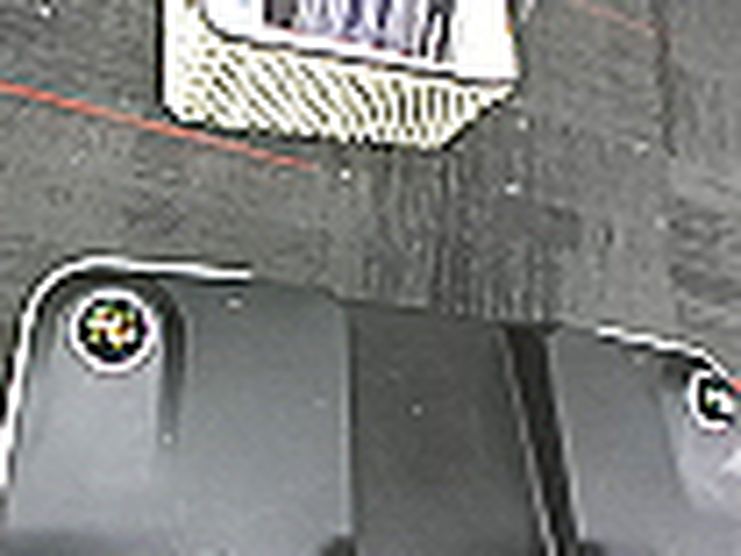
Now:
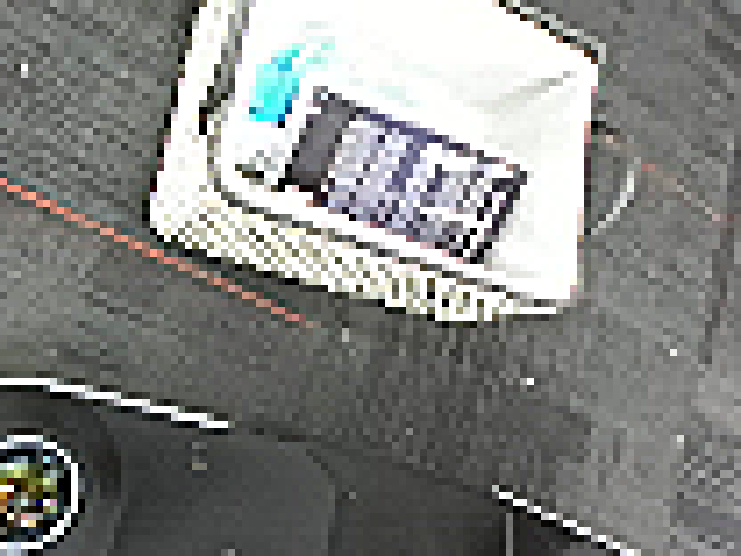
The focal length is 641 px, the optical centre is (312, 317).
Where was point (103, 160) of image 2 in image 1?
[120, 68]
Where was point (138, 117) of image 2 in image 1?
[139, 33]
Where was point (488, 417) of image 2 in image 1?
[483, 222]
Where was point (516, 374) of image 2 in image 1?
[500, 182]
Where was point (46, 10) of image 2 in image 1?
out of view
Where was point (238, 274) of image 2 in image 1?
[246, 138]
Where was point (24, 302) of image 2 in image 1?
[89, 182]
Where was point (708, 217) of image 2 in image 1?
[641, 33]
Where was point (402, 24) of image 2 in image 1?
out of view
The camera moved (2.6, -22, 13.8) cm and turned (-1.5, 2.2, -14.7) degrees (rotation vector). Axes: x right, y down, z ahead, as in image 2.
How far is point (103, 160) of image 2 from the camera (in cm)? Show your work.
Match in image 1: (120, 68)
Lens distortion: small
With the camera's turn undone = (120, 68) rotated by (1.5, -2.2, 14.7) degrees = (164, 1)
Parallax in y = 1 − 160 = -159 px
Pixels from centre = 1 − 317 = -316 px
Depth = (focal length × move down − pixels from centre × move ahead) ÷ parallax = (641 × (-22) − (-316) × 13.8) ÷ (-159) = (-14102 − (-4360.8)) ÷ (-159) = -9741.2 ÷ (-159) = 61.3 cm
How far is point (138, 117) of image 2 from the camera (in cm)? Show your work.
Match in image 1: (139, 33)
Lens distortion: small
With the camera's turn undone = (139, 33) rotated by (1.5, -2.2, 14.7) degrees = (192, -29)
Parallax in y = -29 − 117 = -146 px
Pixels from centre = -29 − 317 = -346 px
Depth = (focal length × move down − pixels from centre × move ahead) ÷ parallax = (641 × (-22) − (-346) × 13.8) ÷ (-146) = (-14102 − (-4774.8)) ÷ (-146) = -9327.2 ÷ (-146) = 63.9 cm
